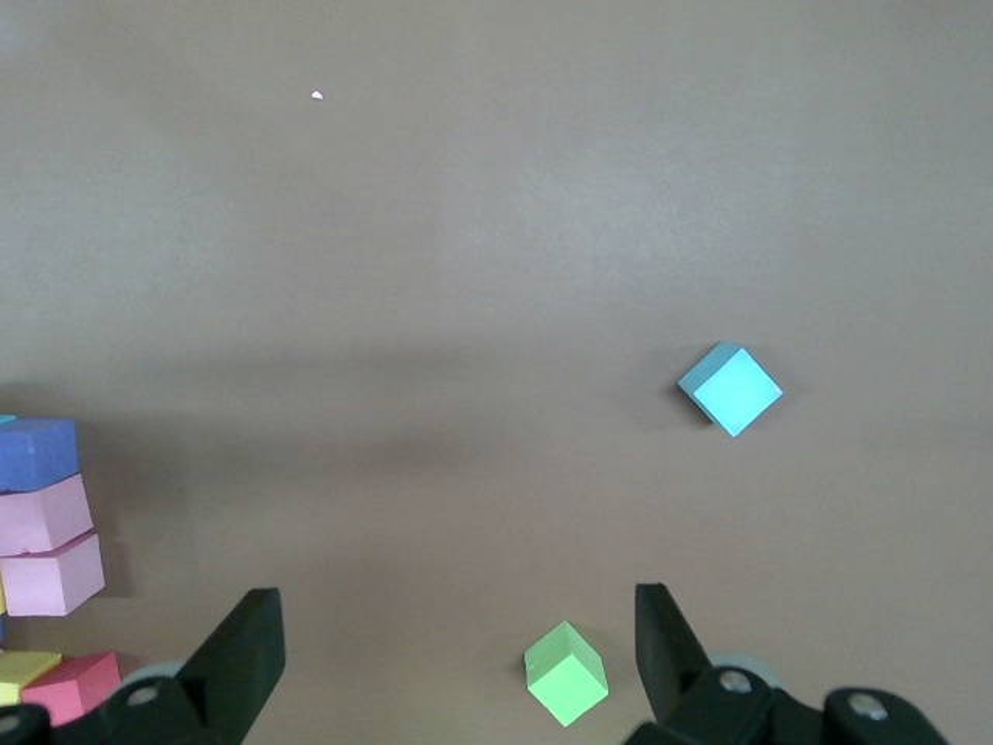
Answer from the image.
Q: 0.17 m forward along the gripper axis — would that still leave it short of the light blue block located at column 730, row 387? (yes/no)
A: yes
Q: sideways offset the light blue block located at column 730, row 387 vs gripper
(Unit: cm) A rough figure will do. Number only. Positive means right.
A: +22
